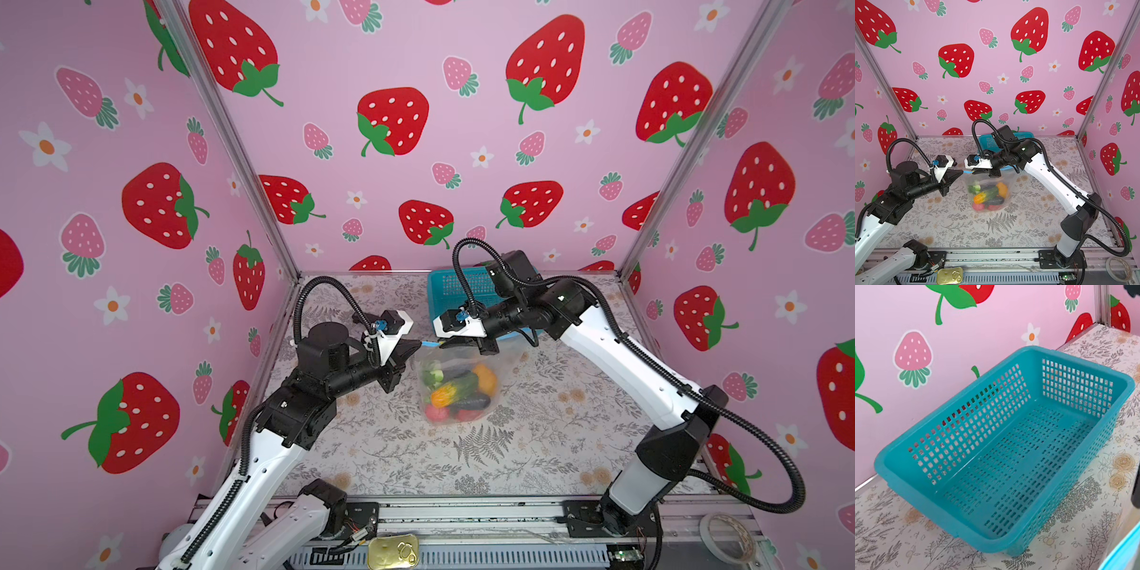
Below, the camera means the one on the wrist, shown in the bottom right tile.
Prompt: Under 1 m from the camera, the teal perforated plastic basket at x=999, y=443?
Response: yes

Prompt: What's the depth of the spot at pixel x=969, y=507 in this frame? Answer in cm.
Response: about 54.4 cm

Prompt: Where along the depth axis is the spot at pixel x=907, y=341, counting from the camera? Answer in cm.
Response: about 62.8 cm

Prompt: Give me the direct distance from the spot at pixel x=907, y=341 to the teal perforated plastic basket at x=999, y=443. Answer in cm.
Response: about 23.4 cm

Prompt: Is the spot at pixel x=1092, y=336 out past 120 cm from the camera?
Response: no

